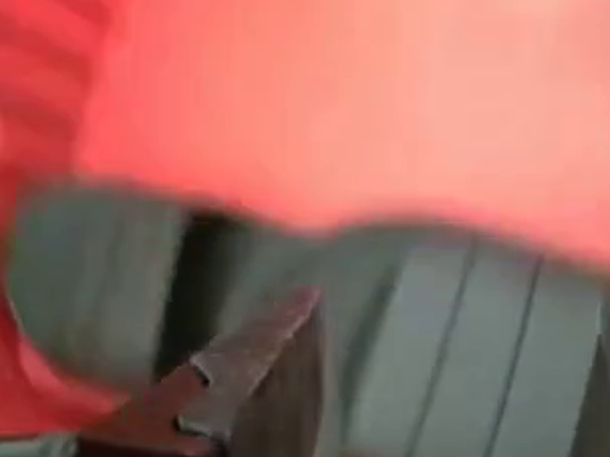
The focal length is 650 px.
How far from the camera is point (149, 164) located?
1.177 feet

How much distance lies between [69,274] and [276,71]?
0.450 ft

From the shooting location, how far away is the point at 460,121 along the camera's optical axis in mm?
293

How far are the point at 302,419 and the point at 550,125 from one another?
0.23 meters

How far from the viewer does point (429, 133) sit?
29.9 centimetres

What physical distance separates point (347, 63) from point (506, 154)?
0.09 meters

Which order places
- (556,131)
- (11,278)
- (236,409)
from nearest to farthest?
1. (236,409)
2. (556,131)
3. (11,278)

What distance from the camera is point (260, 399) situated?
7.2cm

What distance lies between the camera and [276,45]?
33.7cm

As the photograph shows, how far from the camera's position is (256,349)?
0.264 ft

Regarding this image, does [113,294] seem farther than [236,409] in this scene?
Yes

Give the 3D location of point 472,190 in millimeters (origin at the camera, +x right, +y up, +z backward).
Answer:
(76, 17, -288)

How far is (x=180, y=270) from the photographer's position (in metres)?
0.28

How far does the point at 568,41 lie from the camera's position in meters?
0.28

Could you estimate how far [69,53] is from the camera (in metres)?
0.35

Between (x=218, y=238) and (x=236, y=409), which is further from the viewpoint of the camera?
(x=218, y=238)

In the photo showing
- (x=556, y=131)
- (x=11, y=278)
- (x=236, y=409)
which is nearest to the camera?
(x=236, y=409)

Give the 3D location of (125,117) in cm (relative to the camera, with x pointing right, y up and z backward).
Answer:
(-9.4, 6.0, -36.7)

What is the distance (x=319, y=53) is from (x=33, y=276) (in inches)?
6.85

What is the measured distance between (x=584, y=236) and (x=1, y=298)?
0.923ft

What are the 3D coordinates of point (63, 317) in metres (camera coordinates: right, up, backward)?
(-0.105, -0.039, -0.313)

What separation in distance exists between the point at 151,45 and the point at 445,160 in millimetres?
178
